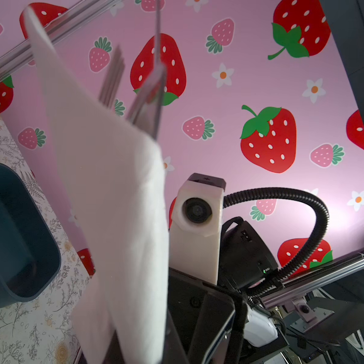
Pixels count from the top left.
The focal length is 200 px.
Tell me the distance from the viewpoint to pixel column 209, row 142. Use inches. 26.2 inches
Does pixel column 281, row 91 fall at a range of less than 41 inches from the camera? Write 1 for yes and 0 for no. 1
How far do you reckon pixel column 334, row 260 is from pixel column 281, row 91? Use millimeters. 549 millimeters
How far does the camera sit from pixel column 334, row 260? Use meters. 0.777 meters
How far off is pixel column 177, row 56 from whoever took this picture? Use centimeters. 62.7 centimeters
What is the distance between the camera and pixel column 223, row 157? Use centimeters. 67.8 centimeters
